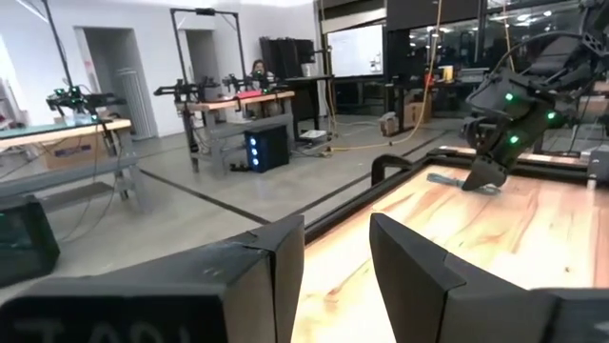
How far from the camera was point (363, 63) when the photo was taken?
13.532 feet

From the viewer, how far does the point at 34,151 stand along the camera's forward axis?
8.057 ft

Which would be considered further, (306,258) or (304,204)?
(304,204)

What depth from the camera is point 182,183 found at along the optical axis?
3145 mm

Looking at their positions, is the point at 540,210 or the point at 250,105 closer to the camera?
the point at 540,210

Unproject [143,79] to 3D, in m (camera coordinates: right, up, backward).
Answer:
(-2.483, 1.434, -4.622)

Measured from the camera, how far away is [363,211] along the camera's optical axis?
1.873ft

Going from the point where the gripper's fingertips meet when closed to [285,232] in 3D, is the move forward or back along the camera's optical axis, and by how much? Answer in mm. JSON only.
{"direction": "back", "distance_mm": 20}

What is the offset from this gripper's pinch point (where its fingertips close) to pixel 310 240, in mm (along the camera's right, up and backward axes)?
(-5, -84, -372)

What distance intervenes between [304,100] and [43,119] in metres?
3.128

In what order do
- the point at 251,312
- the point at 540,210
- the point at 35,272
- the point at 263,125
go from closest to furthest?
the point at 251,312
the point at 540,210
the point at 35,272
the point at 263,125

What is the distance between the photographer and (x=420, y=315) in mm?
68

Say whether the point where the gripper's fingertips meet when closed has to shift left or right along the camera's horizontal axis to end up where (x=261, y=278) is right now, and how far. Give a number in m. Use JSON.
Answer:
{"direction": "left", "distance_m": 0.019}

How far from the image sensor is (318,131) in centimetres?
412.7

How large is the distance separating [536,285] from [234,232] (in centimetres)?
187.7

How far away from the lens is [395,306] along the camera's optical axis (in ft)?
0.271

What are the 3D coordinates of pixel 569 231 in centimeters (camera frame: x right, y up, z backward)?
(38.5, -8.3, -44.9)

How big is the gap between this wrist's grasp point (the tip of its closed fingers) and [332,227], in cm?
41.8

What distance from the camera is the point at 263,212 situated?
2.303 m

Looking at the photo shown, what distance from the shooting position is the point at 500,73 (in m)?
0.490

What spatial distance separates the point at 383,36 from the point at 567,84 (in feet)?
12.740

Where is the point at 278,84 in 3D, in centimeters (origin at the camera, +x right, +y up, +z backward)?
(-34.1, 104.9, -358.8)

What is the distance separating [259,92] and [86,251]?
2137mm

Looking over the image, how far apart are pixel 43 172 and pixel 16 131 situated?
33.1 centimetres

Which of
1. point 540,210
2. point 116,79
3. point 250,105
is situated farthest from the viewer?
point 116,79
